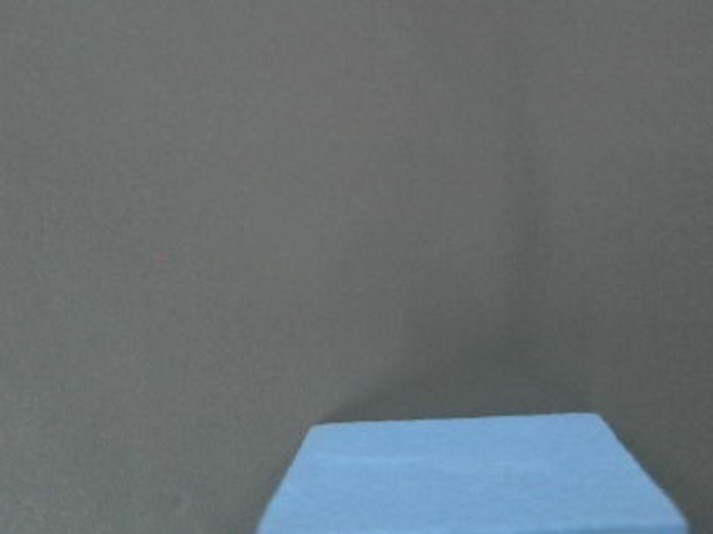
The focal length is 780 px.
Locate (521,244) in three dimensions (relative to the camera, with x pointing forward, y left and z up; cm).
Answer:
(16.7, -3.5, 0.5)

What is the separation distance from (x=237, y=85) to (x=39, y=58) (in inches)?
1.79

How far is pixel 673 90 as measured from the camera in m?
0.162

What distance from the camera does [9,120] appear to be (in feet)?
0.578

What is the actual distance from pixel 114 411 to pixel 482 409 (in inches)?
3.23

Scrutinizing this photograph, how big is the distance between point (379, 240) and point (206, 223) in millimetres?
38

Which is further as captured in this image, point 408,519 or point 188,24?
point 188,24

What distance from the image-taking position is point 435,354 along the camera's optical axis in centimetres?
17.1

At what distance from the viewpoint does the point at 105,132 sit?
174mm

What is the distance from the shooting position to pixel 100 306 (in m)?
0.177

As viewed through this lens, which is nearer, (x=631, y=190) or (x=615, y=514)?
(x=615, y=514)

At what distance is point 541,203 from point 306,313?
2.21 inches

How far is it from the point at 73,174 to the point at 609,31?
12.1 centimetres

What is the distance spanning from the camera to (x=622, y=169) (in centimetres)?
16.4

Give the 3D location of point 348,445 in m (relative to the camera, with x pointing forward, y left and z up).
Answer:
(0.155, 0.001, -0.035)

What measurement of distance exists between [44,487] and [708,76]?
17.1 centimetres

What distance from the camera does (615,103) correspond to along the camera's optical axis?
0.164 metres

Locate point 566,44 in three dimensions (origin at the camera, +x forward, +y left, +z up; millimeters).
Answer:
(164, -45, 47)

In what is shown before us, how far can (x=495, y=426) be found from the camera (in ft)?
0.531

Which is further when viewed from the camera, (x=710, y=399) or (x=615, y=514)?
(x=710, y=399)

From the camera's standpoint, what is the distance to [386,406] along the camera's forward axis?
6.80 inches
